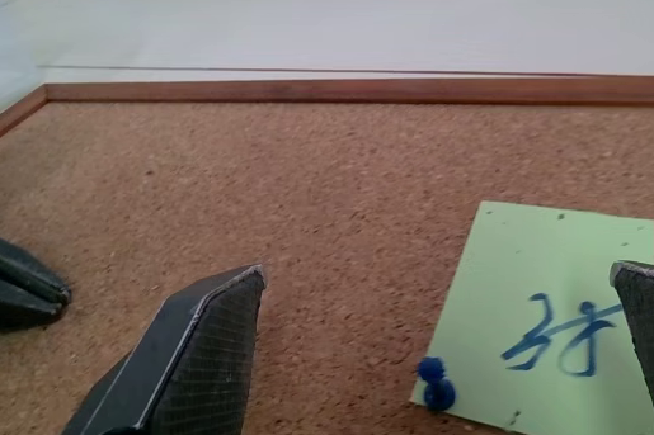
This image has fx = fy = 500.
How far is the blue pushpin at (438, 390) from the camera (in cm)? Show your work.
Actual size ≈ 1.2 cm
Edges: (430, 357), (443, 410)
Size in the image = √((443 - 430)² + (410 - 357)²) = 55 px
Distance from the camera = focal length · actual size / size in the image = 500 · 1.2 / 55 = 10.9 cm
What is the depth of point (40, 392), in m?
0.14
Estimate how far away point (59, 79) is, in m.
0.34
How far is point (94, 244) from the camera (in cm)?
18.1
